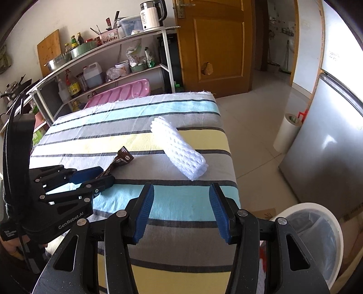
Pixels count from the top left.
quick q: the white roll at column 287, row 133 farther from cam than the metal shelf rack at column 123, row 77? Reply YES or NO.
NO.
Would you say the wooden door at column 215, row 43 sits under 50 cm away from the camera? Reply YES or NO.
NO.
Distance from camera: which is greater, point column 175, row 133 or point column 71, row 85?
Point column 71, row 85 is deeper.
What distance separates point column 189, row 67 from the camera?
Approximately 98.9 cm.
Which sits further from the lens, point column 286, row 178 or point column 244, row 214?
The more distant is point column 286, row 178.
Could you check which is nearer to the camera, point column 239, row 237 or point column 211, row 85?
point column 239, row 237
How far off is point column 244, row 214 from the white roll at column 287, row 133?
Around 84.6 cm.
